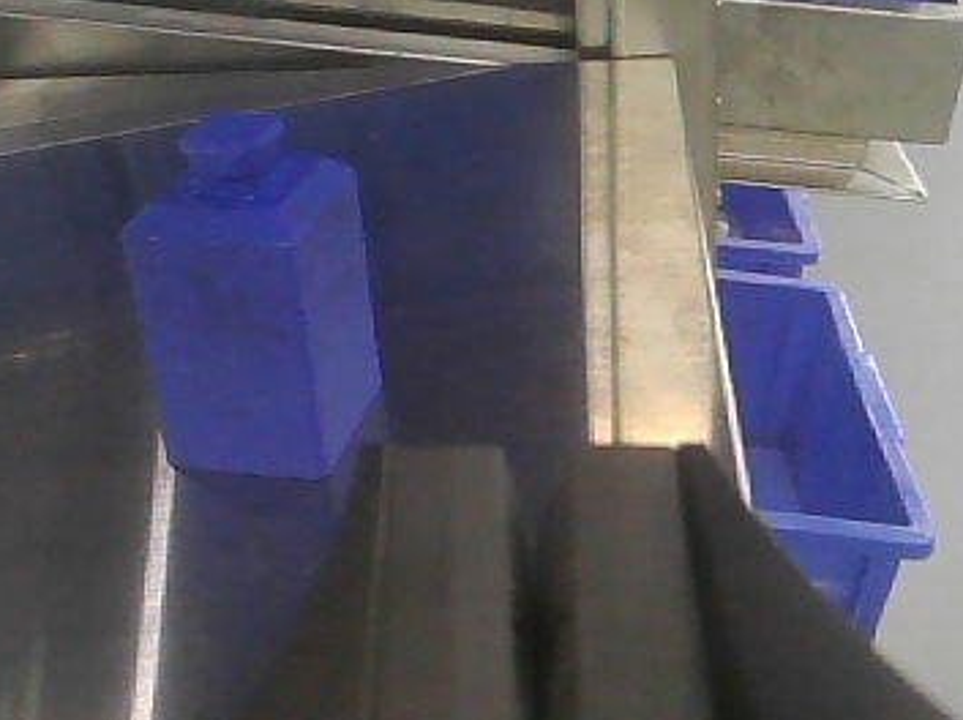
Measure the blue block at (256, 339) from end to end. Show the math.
True span: about 9.0 cm
Opposite edges: (230, 117), (272, 474)
Span in pixels = sqrt((272 - 230)^2 + (474 - 117)^2) = 359 px
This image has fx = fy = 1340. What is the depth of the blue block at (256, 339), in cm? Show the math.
Distance = focal length * true span / span in pixels = 1340 * 9.0 / 359 = 33.6 cm
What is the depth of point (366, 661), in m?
0.087
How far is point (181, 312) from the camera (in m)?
0.324
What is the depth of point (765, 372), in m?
1.236
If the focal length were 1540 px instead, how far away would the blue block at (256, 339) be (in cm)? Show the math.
Distance = focal length * true span / span in pixels = 1540 * 9.0 / 359 = 38.6 cm
